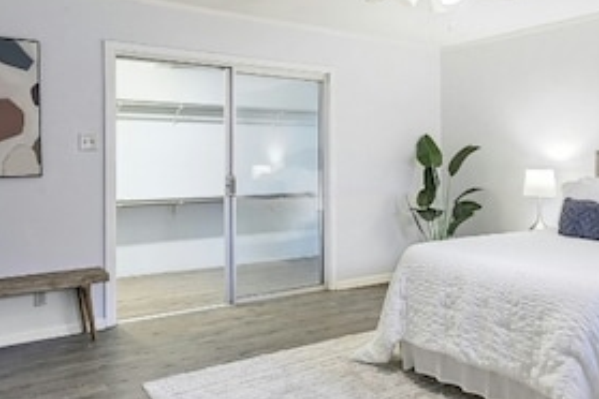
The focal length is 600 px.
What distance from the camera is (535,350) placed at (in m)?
2.50

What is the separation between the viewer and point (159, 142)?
683 centimetres

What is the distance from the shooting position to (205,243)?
7140 millimetres

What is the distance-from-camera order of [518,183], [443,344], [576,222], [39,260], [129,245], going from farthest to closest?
[129,245], [518,183], [39,260], [576,222], [443,344]

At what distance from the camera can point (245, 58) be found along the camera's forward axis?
17.0 ft

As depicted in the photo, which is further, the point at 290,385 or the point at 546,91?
the point at 546,91

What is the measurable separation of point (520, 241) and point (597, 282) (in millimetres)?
1180

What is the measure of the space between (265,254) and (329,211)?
0.70 metres

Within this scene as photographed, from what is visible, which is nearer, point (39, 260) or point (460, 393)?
point (460, 393)

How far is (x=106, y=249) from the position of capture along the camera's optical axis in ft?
15.4

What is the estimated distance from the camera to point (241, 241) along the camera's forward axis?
5441mm

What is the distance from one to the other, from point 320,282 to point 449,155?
193 centimetres

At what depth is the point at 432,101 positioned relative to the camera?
247 inches

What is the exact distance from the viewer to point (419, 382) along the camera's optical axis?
3260mm

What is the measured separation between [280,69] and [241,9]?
25.8 inches

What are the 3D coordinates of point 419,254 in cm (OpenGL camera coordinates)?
(70, -31, -333)

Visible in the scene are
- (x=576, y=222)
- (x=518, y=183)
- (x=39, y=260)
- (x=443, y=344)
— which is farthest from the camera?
(x=518, y=183)

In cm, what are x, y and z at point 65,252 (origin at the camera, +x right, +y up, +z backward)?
(-158, -36, -458)

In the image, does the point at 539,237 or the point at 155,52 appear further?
the point at 155,52

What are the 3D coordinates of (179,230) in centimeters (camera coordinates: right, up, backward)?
(-127, -34, -704)

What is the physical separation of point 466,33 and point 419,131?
3.82 ft

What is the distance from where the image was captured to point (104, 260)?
470 centimetres

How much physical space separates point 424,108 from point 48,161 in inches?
139
